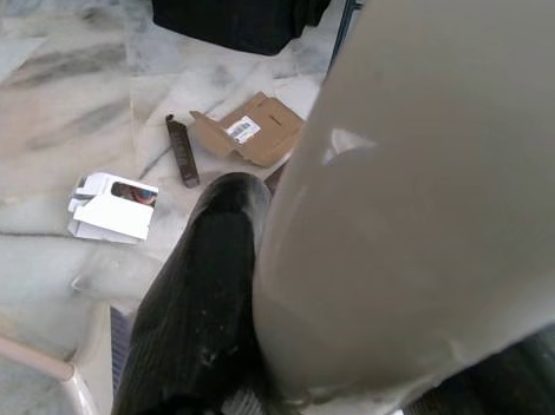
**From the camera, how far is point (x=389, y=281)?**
roughly 82 mm

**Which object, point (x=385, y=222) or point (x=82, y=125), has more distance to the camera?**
point (x=82, y=125)

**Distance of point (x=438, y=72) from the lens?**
roughly 66 mm

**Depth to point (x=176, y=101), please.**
roughly 1022 mm

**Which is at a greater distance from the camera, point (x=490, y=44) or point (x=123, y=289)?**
point (x=123, y=289)

